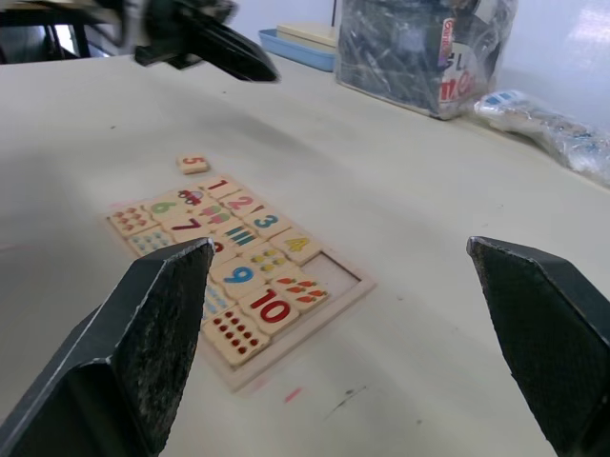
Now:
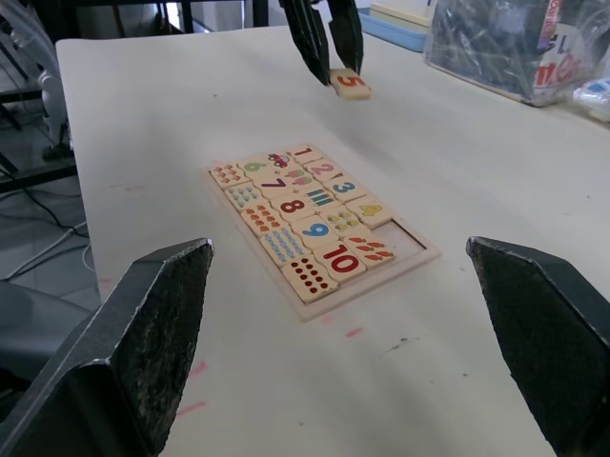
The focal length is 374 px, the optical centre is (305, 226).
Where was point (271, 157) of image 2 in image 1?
[181, 194]
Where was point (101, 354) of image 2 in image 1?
on the gripper
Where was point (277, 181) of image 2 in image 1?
[191, 222]
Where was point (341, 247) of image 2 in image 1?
[269, 291]
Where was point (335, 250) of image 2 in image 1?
[263, 297]
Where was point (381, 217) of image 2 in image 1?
[310, 251]
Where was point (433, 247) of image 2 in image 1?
[367, 277]
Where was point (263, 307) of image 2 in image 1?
hidden
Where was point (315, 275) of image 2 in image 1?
[242, 331]
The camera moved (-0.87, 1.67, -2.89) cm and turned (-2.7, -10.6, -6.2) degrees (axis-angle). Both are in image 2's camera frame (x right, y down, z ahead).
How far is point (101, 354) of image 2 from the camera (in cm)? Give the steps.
In image 1: it moves with the camera, so can't triangulate
Depth by eye: about 5.6 cm
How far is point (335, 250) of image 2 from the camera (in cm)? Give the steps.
In image 1: (263, 297)
Lens distortion: small
With the camera's turn undone = (263, 297) rotated by (2.7, 10.6, 6.2) degrees = (326, 277)
Shift in y = 277 - 250 = 27 px
Pixels from centre = 277 - 226 = 51 px
Depth = (focal length * move down - pixels from centre * move ahead) / shift = (374 * 1.67 - 51 * (-2.89)) / 27 = (624.58 - (-147.39)) / 27 = 771.97 / 27 = 28.6 cm
